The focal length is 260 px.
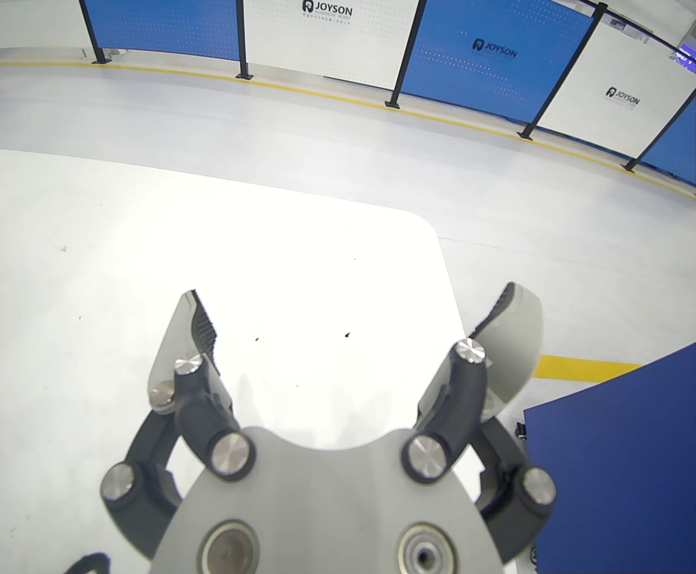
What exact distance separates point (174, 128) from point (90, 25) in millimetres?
1704

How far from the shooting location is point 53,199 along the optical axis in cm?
33.5

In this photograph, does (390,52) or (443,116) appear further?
(443,116)

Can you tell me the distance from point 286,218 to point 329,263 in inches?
3.95

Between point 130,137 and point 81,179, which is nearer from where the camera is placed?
point 81,179

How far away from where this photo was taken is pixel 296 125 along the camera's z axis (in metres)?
1.890

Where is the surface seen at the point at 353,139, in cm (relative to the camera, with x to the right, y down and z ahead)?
(15.0, -101.7, 188.6)

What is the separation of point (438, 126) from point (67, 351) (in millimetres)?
2806

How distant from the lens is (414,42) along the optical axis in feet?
6.601

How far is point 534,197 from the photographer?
1839 mm

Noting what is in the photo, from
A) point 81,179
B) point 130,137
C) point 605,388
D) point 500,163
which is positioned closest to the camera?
point 81,179

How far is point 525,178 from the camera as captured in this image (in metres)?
1.984

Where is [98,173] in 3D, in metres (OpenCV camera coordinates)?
(-0.352, -0.158, 0.380)

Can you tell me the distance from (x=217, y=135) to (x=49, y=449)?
6.230ft

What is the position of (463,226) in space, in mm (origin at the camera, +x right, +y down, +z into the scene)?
(765, -296, 1483)

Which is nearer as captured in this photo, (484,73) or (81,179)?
(81,179)

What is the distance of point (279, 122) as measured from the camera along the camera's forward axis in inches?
74.21

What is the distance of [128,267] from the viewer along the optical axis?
0.952 feet

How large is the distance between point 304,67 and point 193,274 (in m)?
2.709

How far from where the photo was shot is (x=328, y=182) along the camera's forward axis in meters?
1.519

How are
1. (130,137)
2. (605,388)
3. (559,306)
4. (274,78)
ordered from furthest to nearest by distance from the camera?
(274,78), (130,137), (559,306), (605,388)

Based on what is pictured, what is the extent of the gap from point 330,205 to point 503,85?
2.871 metres

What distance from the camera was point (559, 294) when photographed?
1.291 metres
